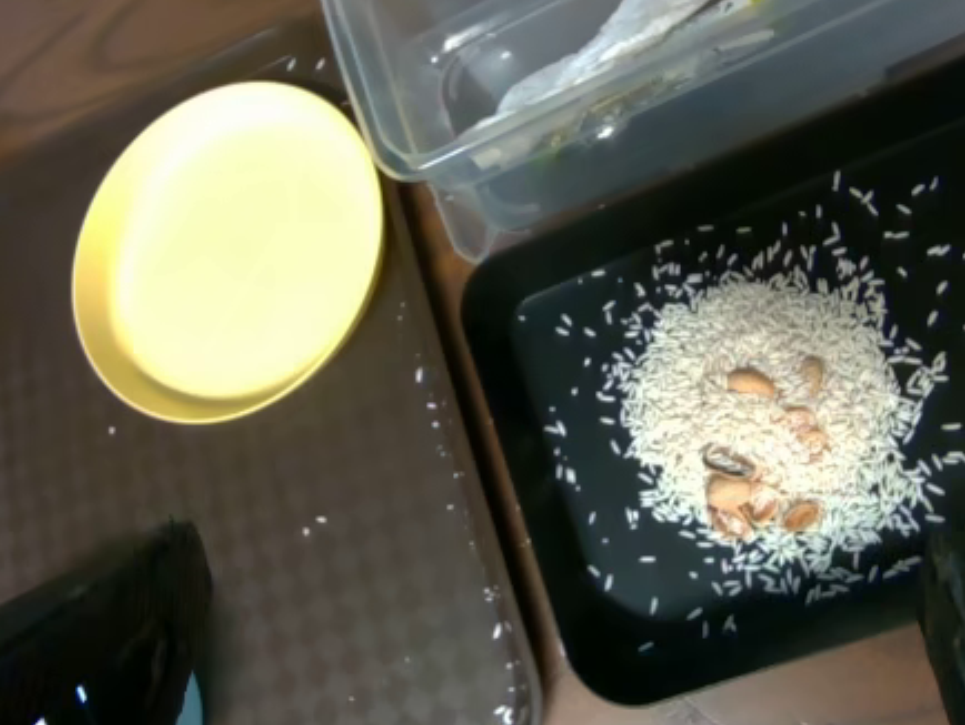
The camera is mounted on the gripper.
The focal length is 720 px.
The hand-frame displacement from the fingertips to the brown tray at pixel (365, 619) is 3.4 in left, 7.4 in down and 6.7 in forward.
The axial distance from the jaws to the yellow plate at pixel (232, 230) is 11.9 in.
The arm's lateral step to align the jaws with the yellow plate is 7.0 in left.
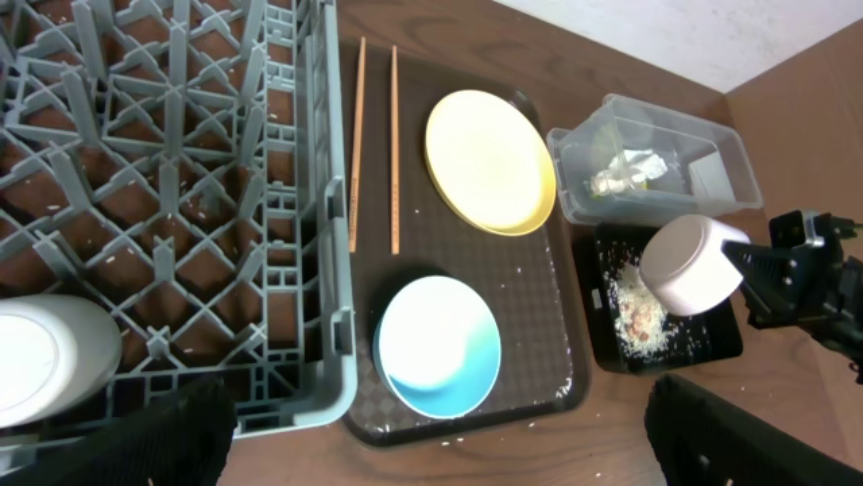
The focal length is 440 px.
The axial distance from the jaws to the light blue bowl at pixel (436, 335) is 10.5 in.
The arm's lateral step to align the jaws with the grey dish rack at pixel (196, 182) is 7.6 in left.
